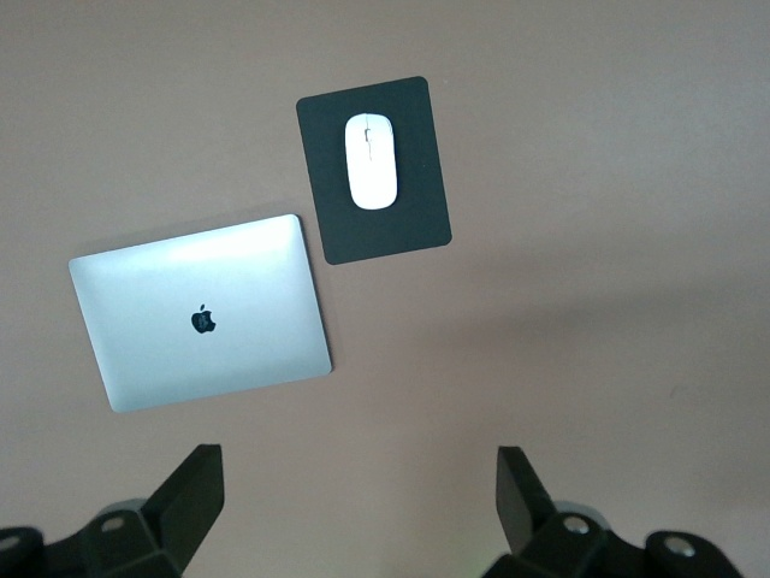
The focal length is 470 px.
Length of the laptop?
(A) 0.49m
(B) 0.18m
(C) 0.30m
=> C
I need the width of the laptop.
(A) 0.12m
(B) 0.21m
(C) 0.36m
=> B
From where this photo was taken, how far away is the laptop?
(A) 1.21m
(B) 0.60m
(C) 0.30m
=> B
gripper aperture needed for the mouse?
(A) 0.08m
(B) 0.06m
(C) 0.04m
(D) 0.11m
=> B
